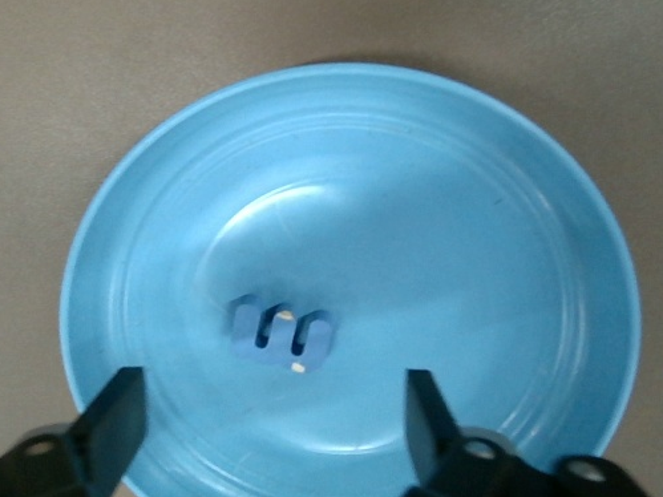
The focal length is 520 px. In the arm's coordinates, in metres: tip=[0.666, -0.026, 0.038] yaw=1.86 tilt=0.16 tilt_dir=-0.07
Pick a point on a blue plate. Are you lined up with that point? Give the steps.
Blue plate: pixel (435, 217)
Going straight down, the gripper lands at: (284, 356)
Gap right in the image ≈ 0.055 m
Gap up in the image ≈ 0.052 m
Image right, in the arm's axes = (cos(yaw), sin(yaw)) = (cos(1.86), sin(1.86)) = (-0.285, 0.958)
Image up, in the arm's axes = (-sin(yaw), cos(yaw)) = (-0.958, -0.285)
Move = gap right * image right + gap up * image up = 0.055 * (-0.285, 0.958) + 0.052 * (-0.958, -0.285) = (-0.065, 0.038) m
Goal = tip + move = (0.666, -0.026) + (-0.065, 0.038) = (0.601, 0.012) m
Distance to move = sqrt((-0.065)^2 + 0.038^2) = 0.075 m
Lined up (within 0.02 m)? 0.075 >= 0.02, so no
